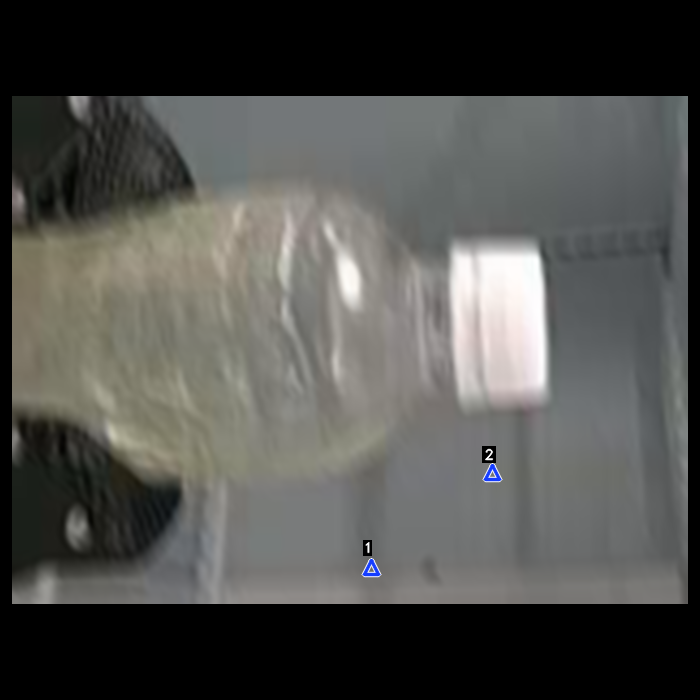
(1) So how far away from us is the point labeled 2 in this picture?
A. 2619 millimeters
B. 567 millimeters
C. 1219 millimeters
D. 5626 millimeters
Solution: B
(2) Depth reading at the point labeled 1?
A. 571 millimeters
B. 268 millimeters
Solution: A
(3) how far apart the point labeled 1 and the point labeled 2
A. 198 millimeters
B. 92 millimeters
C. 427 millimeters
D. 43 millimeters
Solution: B
